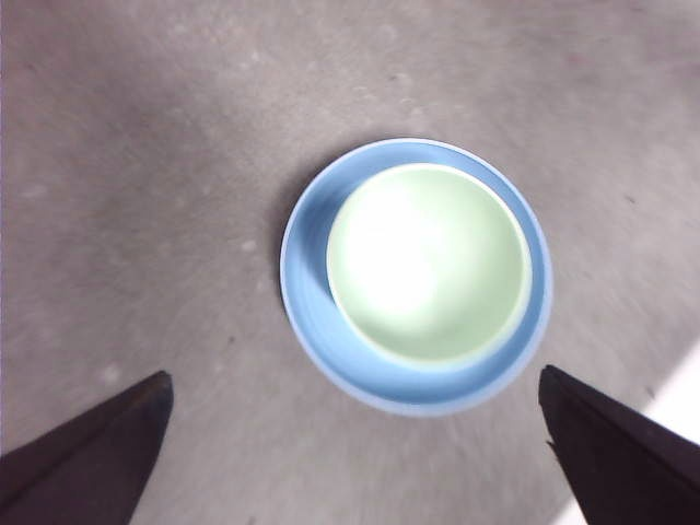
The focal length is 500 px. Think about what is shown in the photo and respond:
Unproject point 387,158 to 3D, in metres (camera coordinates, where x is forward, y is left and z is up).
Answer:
(0.383, -0.023, 0.081)

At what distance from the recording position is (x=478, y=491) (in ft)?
1.19

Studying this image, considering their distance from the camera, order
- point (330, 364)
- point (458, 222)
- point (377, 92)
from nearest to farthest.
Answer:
point (330, 364)
point (458, 222)
point (377, 92)

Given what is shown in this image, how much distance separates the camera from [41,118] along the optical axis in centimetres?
35.7

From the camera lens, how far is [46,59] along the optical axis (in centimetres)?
36.5

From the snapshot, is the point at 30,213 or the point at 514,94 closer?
the point at 30,213

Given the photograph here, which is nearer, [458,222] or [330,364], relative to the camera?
[330,364]

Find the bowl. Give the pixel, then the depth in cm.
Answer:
(429,264), 38.6 cm

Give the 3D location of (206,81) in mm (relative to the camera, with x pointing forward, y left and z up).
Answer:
(384, 117, 140)

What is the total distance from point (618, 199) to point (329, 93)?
0.857 feet

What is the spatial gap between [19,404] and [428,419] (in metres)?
0.28

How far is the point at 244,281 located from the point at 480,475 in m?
0.22

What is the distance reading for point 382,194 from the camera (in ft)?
1.15

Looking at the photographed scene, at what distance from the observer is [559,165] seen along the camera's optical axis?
42.5 centimetres

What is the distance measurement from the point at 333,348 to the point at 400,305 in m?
0.06

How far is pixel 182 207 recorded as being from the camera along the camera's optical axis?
36.3 cm

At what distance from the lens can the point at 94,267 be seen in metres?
0.34

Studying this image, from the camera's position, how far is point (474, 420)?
373 mm
